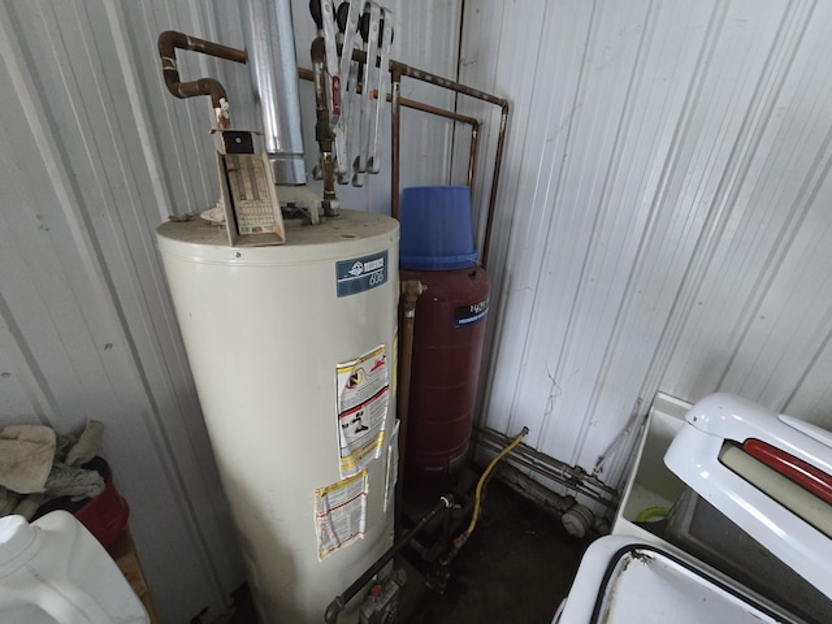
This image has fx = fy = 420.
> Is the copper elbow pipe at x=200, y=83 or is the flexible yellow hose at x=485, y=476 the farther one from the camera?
Between the flexible yellow hose at x=485, y=476 and the copper elbow pipe at x=200, y=83, the one that lies farther from the camera is the flexible yellow hose.
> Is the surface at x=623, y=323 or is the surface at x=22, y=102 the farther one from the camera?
Between the surface at x=22, y=102 and the surface at x=623, y=323, the one that lies farther from the camera is the surface at x=623, y=323.
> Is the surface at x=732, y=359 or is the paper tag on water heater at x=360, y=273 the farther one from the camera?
Between the paper tag on water heater at x=360, y=273 and the surface at x=732, y=359, the one that lies farther from the camera is the surface at x=732, y=359.
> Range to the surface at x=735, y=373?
The surface at x=735, y=373 appears at a camera distance of 1.36m.
